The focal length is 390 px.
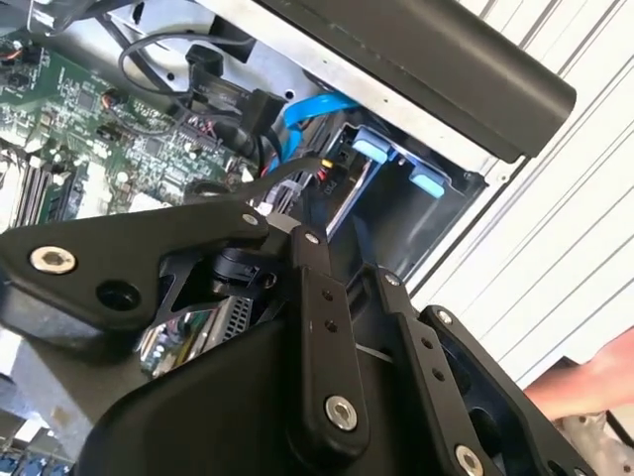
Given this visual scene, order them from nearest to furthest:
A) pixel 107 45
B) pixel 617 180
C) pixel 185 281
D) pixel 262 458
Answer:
1. pixel 262 458
2. pixel 185 281
3. pixel 107 45
4. pixel 617 180

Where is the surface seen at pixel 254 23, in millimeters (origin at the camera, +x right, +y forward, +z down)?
(-23, 144, -79)

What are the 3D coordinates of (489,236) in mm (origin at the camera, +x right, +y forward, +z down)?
(162, 363, 0)

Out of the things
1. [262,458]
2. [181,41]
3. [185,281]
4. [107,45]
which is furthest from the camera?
[107,45]

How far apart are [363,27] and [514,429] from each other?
0.14 metres

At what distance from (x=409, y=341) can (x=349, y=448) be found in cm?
3.7

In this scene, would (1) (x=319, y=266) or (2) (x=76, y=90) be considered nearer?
(1) (x=319, y=266)

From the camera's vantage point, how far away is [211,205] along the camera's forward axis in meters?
0.11

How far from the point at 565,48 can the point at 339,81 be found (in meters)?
0.24

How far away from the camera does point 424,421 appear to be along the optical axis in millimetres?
73

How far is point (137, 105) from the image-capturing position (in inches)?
12.05

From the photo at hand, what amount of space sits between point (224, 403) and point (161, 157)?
0.30 metres

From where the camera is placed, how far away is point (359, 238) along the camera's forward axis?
0.14 m

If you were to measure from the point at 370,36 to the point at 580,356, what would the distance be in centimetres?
58.2

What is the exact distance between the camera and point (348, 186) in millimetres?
192

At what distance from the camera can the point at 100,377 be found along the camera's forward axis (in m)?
0.06

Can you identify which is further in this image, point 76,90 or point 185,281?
point 76,90

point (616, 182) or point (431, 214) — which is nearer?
point (431, 214)

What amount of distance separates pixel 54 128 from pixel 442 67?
0.31 m

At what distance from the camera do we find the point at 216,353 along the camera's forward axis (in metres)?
0.07

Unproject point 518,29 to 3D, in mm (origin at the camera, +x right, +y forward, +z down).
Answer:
(149, 284, -152)

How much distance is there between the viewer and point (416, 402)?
7.8 cm

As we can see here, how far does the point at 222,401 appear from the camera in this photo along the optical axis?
66 mm
